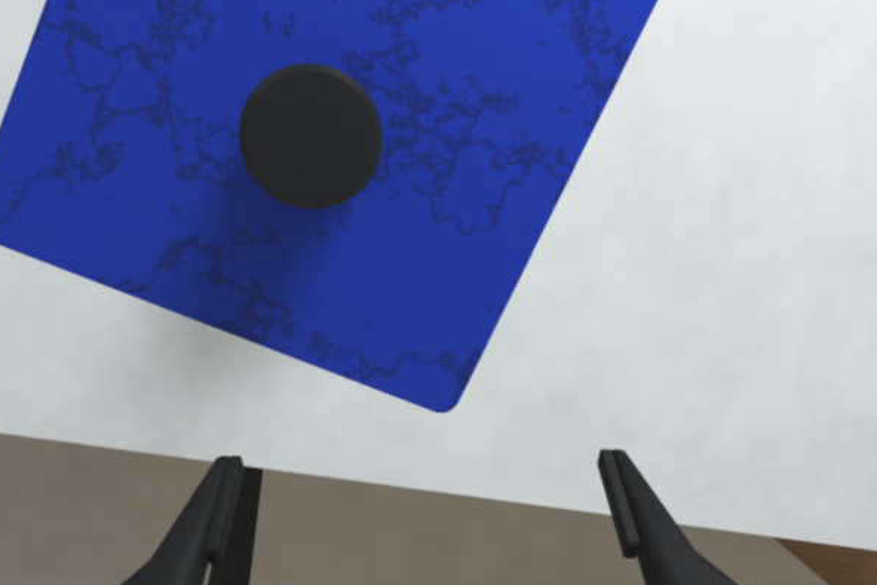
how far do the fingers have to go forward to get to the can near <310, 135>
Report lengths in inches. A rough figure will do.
About 9in.
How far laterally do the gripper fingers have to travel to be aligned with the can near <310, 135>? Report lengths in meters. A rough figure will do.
Something like 0.05m to the left.
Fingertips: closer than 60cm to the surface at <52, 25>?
yes
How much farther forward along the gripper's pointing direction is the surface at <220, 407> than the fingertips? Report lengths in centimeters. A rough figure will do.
Approx. 24cm.
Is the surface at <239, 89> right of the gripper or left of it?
The answer is left.
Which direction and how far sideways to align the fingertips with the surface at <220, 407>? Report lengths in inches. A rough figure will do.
It's 5in to the left.
